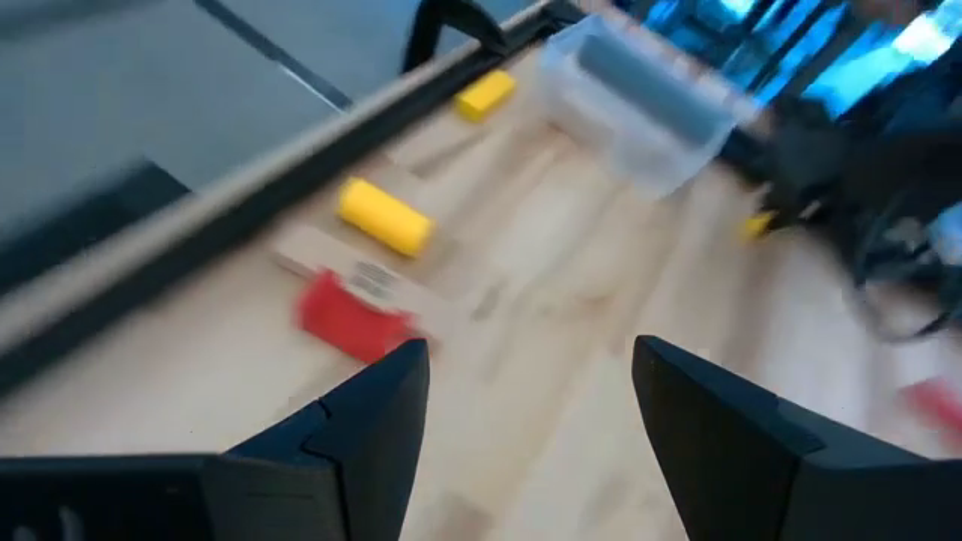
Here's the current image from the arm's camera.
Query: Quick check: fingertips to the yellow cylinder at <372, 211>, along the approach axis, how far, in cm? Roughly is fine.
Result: 23cm
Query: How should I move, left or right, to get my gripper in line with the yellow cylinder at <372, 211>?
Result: left
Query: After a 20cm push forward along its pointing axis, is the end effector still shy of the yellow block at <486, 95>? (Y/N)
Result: Y
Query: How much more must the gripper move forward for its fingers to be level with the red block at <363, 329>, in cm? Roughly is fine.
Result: 17cm
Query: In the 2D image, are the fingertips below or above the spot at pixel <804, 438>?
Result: above
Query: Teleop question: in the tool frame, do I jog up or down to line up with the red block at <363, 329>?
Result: down
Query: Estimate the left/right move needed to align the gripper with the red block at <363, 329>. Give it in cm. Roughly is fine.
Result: left by 8cm
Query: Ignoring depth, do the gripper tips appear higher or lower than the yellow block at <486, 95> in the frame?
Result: lower
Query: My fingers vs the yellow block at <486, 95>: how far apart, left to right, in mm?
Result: left by 11mm
